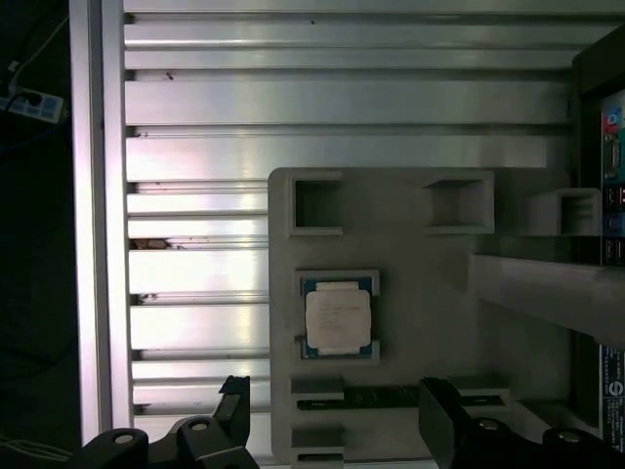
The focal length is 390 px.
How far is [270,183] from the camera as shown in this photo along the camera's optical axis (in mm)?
269

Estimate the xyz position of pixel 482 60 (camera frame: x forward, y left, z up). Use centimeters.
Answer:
(27.7, -12.3, 13.0)

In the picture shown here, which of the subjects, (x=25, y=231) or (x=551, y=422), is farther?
(x=25, y=231)

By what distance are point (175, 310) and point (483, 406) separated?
21.9 centimetres

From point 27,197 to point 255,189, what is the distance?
1.099 metres

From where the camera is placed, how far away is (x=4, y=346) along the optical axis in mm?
1083

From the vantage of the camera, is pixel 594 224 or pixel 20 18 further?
pixel 20 18

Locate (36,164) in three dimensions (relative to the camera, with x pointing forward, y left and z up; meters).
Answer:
(1.066, 0.770, 0.208)

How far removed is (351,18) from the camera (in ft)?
0.899

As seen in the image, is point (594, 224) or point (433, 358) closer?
point (594, 224)

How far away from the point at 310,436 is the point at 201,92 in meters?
0.251

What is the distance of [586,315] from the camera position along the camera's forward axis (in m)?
0.154

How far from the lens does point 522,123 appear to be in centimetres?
27.9

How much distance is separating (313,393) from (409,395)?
0.223 feet

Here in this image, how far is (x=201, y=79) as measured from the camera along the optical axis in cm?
27.2

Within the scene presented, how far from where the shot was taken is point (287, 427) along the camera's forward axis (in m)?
0.271

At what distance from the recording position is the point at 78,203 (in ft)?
0.885
